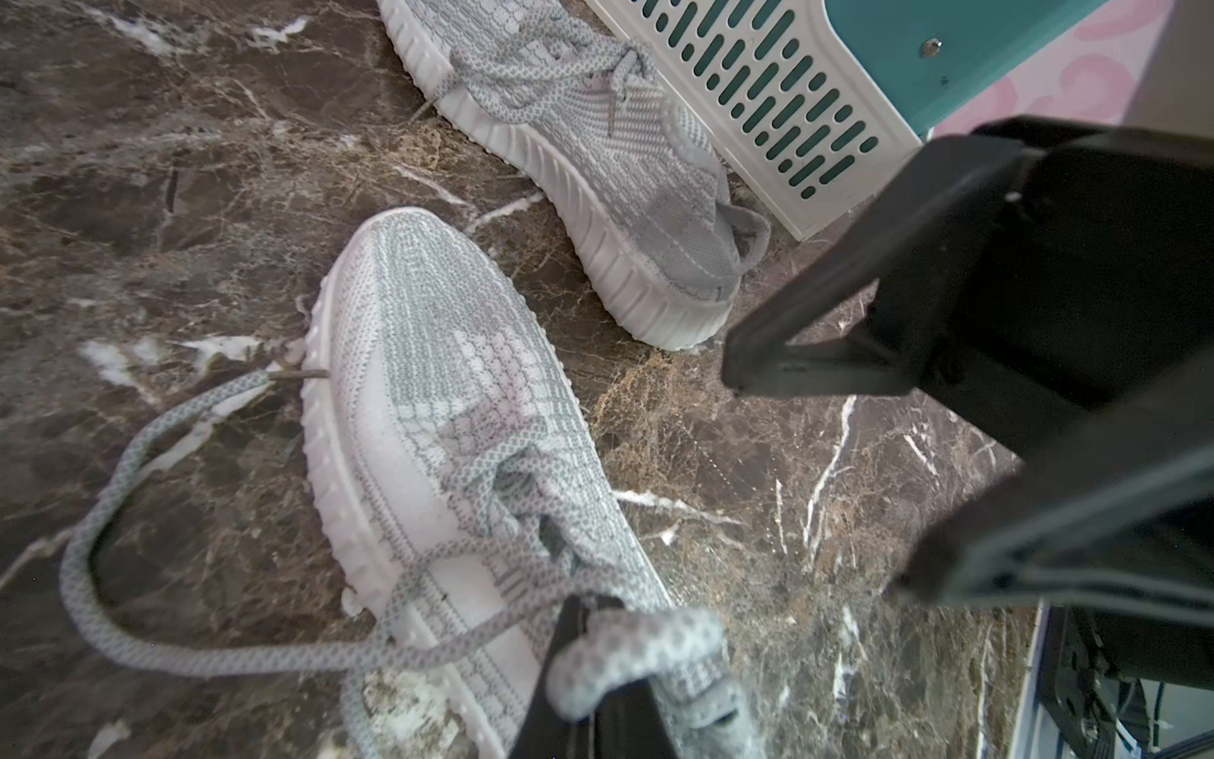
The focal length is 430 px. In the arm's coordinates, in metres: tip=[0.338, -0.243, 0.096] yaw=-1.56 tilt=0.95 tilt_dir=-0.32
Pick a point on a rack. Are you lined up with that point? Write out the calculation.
Rack: pixel (776, 97)
Where the gripper would land, going straight down: (593, 618)
Error right in the image ≈ 0.135 m
Error up in the image ≈ 0.268 m
Image right, in the arm's axes = (cos(yaw), sin(yaw)) = (cos(-1.56), sin(-1.56)) = (0.011, -1.000)
Image up, in the arm's axes = (-sin(yaw), cos(yaw)) = (1.000, 0.011)
Move = error right × image right + error up × image up = 0.135 × (0.011, -1.000) + 0.268 × (1.000, 0.011) = (0.269, -0.132) m
Goal = tip + move = (0.338, -0.243) + (0.269, -0.132) = (0.607, -0.375) m
Length of the move = √(0.269² + (-0.132)²) = 0.300 m
Lined up (within 0.02 m)? 0.300 ≥ 0.02, so no
